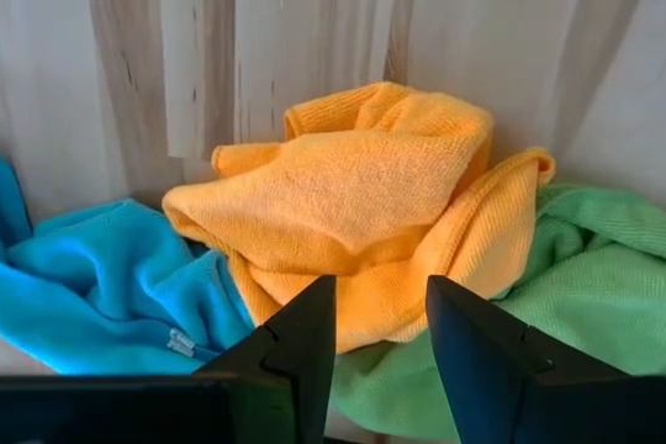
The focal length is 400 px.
Lining my fingers up with the bunched orange towel at x=349, y=210 takes a sideways move of 0.012 m to the left.
Lining my fingers up with the light blue towel at x=91, y=278 takes a sideways move of 0.184 m to the left.
The depth of the bunched orange towel at x=349, y=210 is 0.204 m.
Along the gripper's pointing direction, the light blue towel at x=91, y=278 lies ahead of the fingertips by 0.139 m.
